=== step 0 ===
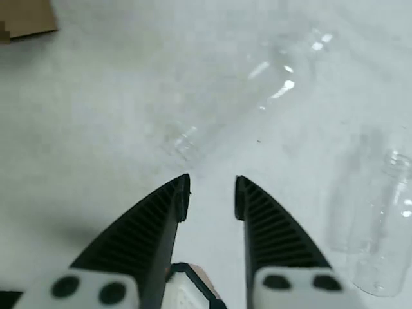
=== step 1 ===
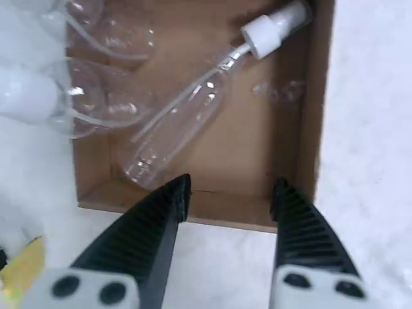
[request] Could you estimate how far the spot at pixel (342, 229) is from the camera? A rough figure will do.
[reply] 23 cm
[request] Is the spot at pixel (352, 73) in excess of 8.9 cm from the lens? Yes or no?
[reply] Yes
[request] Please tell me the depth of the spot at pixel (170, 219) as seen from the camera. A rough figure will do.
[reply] 11 cm
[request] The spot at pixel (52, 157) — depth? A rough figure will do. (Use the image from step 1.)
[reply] 25 cm
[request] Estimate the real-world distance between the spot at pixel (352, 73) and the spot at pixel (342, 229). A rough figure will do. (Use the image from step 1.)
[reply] 12 cm
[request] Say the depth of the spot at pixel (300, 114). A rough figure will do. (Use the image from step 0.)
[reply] 20 cm
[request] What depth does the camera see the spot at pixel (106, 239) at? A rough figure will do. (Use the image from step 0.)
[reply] 9 cm
